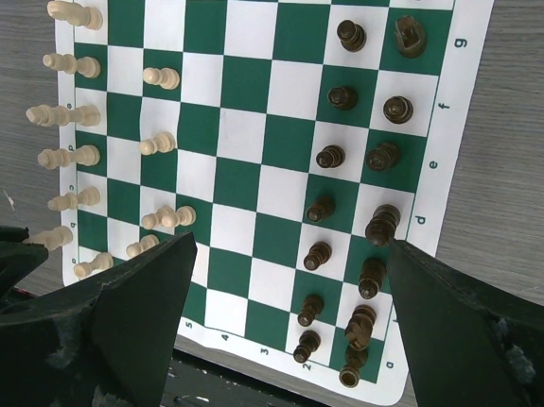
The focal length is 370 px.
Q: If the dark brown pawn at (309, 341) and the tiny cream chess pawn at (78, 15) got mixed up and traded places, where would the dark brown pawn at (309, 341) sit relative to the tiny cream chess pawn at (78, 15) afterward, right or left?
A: left
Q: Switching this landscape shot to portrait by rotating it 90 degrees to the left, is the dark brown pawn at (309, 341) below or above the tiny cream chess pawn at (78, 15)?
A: above
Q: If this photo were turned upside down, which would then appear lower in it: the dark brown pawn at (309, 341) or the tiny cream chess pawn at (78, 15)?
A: the tiny cream chess pawn
